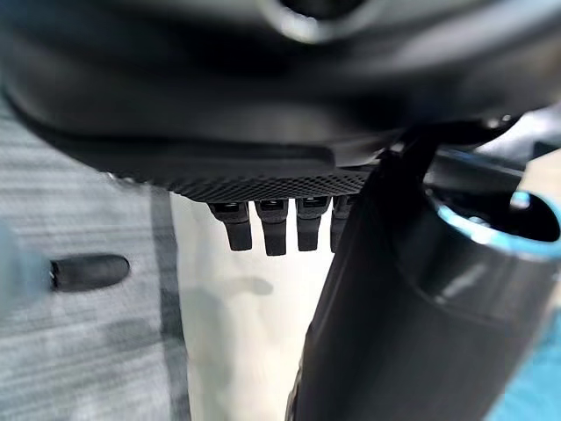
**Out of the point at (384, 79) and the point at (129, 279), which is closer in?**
The point at (384, 79)

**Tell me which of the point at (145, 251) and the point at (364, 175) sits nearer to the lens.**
The point at (364, 175)

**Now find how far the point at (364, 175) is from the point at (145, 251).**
576 millimeters

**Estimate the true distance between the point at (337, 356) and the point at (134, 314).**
599 millimeters

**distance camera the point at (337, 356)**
67 millimeters

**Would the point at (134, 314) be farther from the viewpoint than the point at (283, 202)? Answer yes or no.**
Yes

